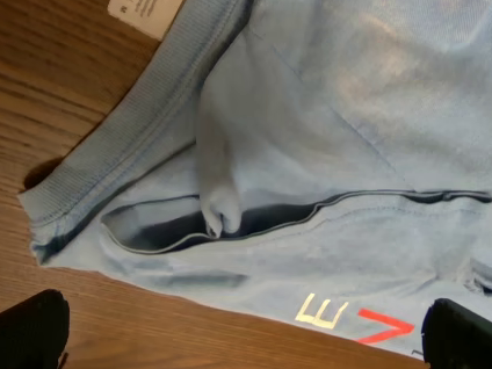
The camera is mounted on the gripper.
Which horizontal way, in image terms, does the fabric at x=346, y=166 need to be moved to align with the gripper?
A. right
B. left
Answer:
B. left
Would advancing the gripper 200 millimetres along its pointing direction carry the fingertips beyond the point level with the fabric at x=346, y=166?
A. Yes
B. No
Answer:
A. Yes
